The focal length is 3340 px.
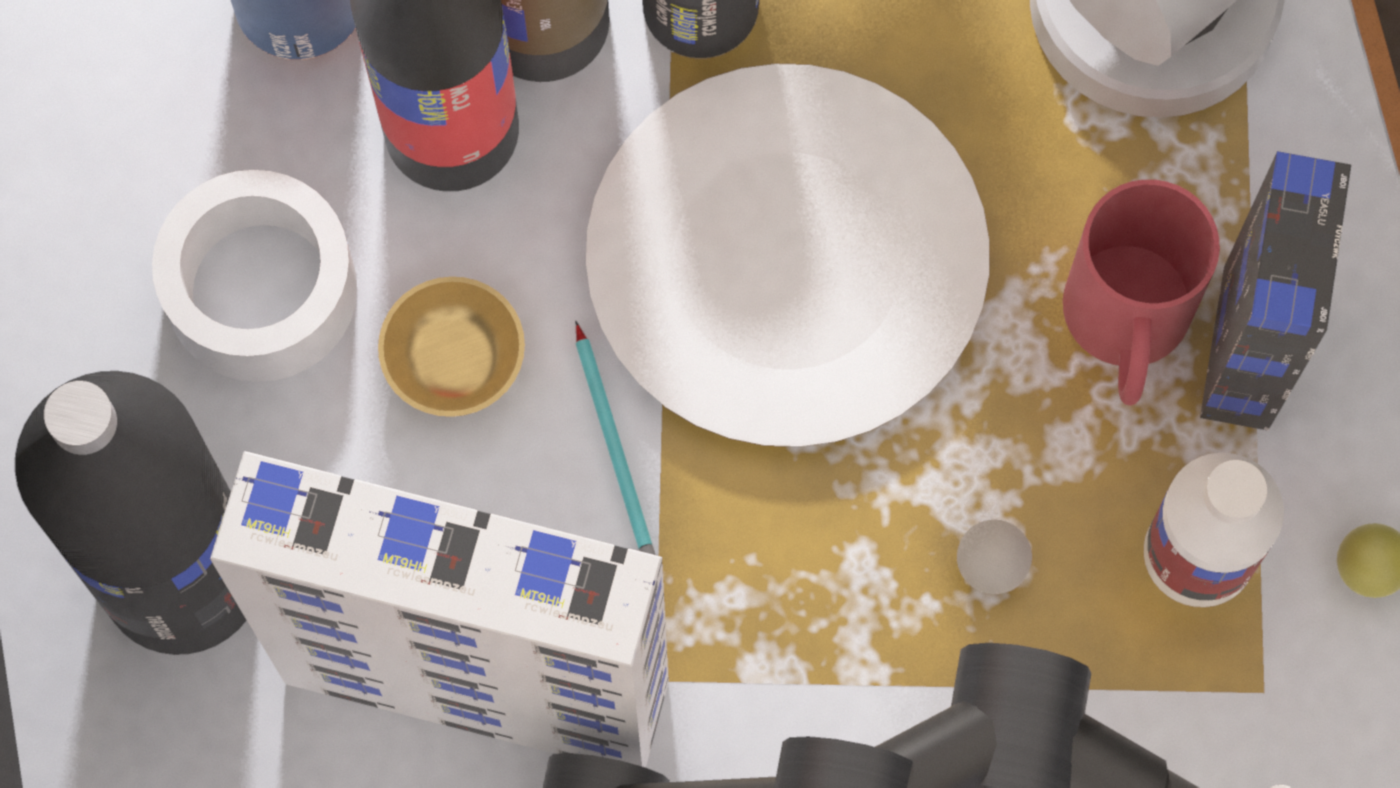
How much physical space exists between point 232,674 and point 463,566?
0.316 meters

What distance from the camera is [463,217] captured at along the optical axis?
6.096 feet

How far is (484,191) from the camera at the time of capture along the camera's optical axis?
6.110ft

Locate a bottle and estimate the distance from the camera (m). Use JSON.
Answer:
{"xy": [131, 507], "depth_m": 1.549}

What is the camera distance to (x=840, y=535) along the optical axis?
1805 mm

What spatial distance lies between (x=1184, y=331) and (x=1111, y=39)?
163 mm

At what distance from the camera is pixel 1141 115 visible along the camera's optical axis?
186.9 cm

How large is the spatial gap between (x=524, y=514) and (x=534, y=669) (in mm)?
254

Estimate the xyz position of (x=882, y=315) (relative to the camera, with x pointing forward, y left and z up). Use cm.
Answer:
(183.7, -10.0, 4.3)

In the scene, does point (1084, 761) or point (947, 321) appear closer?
point (1084, 761)

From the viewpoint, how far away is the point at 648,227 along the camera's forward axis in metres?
1.846

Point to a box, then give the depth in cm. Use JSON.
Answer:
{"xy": [447, 611], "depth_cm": 150.6}

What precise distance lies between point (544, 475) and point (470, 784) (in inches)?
6.82

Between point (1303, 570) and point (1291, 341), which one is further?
point (1303, 570)

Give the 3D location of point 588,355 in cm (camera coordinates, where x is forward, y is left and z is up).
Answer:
(182.6, 6.1, 2.1)

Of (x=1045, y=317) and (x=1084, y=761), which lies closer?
(x=1084, y=761)

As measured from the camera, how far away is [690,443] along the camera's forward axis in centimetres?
182.0

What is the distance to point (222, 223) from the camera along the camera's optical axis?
183.6cm

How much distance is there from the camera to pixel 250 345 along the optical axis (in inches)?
70.34
